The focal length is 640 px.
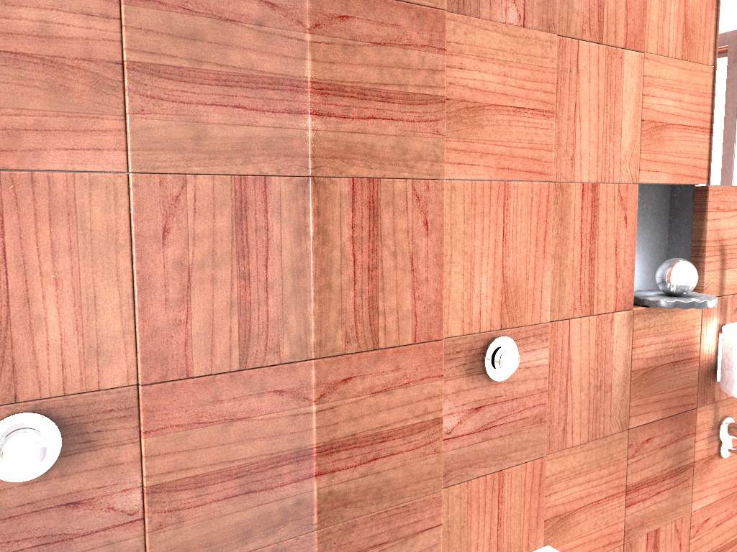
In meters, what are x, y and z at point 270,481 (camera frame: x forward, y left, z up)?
(1.10, 0.17, -0.35)

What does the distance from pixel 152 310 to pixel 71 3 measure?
0.44 metres

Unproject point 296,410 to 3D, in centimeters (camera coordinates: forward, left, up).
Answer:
(111, 12, -23)

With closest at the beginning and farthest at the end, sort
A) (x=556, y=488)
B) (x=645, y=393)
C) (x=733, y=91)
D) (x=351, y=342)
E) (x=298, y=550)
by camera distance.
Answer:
(x=733, y=91)
(x=645, y=393)
(x=556, y=488)
(x=351, y=342)
(x=298, y=550)

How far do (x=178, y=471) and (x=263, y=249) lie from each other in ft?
1.24

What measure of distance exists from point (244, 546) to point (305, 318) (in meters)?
0.40

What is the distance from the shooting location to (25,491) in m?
0.90

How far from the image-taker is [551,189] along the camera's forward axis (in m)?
0.65

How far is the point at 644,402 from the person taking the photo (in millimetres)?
577

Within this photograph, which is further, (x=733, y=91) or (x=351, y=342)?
(x=351, y=342)

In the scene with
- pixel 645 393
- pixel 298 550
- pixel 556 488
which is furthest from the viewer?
pixel 298 550

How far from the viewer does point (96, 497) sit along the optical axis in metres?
0.95

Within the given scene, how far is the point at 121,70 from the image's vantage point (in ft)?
3.00

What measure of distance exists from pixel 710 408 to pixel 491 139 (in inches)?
14.1

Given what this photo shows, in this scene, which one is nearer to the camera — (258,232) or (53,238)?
(53,238)

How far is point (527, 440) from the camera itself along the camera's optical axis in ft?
2.30

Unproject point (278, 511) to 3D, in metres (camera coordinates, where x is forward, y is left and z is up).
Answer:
(1.11, 0.16, -0.41)

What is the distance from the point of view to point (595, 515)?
24.8 inches

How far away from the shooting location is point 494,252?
2.38 feet

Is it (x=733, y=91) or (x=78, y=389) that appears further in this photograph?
(x=78, y=389)

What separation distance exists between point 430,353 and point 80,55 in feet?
2.07

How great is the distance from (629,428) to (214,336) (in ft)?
2.13

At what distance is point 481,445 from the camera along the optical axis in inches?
30.1
